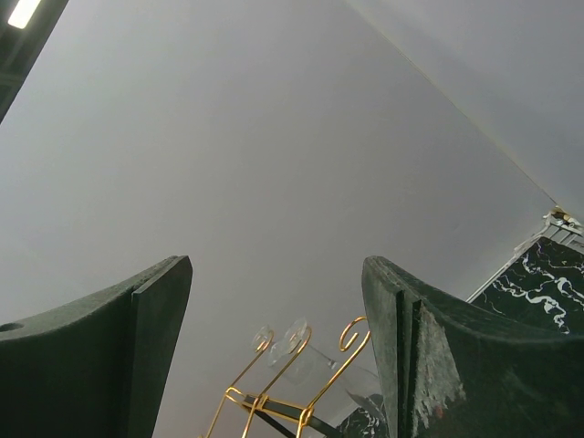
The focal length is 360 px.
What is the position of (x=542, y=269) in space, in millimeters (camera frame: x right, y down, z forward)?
(442, 83, 628)

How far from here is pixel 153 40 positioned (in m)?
0.671

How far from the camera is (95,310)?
3.35 inches

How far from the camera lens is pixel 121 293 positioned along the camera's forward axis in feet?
0.320

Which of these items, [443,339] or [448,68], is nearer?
[443,339]

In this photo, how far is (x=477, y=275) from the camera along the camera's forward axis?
750 millimetres

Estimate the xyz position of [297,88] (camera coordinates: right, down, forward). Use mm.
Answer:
(8, -253, 679)

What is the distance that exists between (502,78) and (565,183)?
26.2cm

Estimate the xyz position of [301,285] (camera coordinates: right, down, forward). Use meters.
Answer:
(0.019, 0.136, 0.779)

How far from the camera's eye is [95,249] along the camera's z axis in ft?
2.557

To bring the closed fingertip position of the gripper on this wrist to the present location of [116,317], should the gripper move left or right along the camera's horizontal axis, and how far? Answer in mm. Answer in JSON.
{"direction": "left", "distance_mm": 34}

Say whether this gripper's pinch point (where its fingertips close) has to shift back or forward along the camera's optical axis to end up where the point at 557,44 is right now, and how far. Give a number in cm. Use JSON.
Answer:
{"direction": "forward", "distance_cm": 15.8}

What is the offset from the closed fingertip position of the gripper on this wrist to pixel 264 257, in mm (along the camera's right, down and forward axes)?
(-53, 59, 619)

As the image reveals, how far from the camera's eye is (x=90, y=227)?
0.769 meters

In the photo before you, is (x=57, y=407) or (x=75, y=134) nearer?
(x=57, y=407)

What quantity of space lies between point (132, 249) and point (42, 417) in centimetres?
77.2

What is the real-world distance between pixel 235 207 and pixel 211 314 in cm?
25.5

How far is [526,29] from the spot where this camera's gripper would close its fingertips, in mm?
337

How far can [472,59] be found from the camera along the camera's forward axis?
1.461 feet

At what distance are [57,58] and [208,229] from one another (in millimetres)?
440

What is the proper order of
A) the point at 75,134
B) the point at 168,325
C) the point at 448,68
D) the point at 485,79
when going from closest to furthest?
the point at 168,325 < the point at 485,79 < the point at 448,68 < the point at 75,134

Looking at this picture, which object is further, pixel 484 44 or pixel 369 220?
pixel 369 220

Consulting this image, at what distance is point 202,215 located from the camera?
751 mm

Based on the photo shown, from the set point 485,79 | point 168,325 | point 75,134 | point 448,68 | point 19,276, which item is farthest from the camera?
point 19,276

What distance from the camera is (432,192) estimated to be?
715 millimetres

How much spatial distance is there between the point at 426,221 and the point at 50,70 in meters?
0.803

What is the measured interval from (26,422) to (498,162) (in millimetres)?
788
